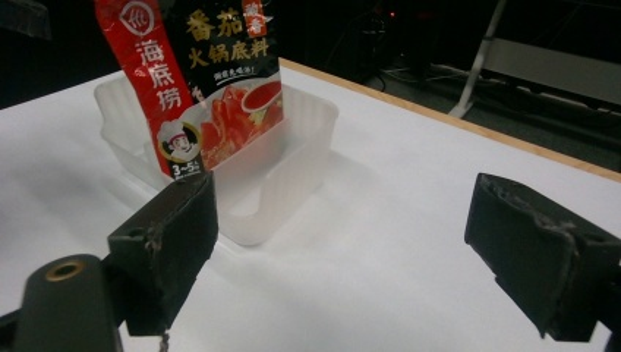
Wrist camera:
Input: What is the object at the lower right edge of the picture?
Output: It is a black finger of the gripper.
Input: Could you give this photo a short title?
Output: Hotpot seasoning packet in a plastic tub
Input: What depth does the camera see the tub at pixel <293, 157> at? A rough figure will do. Answer in a sentence.
Output: The camera is separated from the tub at pixel <293, 157> by 26 cm.
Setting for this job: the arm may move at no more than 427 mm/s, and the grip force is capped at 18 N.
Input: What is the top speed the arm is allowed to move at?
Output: The arm may move at no more than 427 mm/s.
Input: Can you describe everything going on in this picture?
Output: A red and black food packet with Chinese writing stands in a translucent white plastic tub on a white tabletop. Two dark gripper fingers reach in from the left and right edges. The background is dim, with a light-colored metal leg or frame visible at the upper right.
